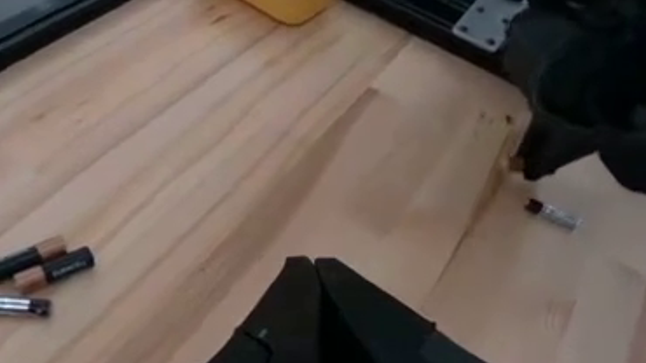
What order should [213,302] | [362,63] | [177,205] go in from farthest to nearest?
[362,63] > [177,205] > [213,302]

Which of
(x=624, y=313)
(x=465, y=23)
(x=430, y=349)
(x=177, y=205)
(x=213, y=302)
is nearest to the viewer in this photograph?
(x=430, y=349)

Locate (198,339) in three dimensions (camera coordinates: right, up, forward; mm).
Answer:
(-78, -98, 343)

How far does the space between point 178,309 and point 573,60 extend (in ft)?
0.979

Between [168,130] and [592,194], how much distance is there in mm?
369

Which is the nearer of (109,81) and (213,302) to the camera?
(213,302)

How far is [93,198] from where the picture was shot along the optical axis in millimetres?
390

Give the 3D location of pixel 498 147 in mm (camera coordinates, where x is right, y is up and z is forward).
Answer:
(156, 31, 530)

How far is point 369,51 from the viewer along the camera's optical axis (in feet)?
1.912

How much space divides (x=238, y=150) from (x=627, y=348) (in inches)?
12.43

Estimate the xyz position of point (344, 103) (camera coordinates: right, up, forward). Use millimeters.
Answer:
(18, 71, 522)

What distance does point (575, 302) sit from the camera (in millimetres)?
433

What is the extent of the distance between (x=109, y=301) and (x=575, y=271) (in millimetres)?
344

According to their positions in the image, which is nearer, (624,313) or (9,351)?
(9,351)

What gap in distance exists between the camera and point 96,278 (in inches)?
13.84

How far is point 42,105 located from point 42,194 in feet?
0.305

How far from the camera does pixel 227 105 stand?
19.09 inches

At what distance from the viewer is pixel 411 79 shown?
1.867 feet

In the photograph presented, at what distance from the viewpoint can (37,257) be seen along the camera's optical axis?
1.105 ft

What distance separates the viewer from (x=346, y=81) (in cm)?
54.4

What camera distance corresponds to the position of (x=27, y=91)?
44.1 cm

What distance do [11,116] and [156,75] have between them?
125mm

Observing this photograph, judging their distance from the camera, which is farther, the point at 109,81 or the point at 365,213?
the point at 109,81
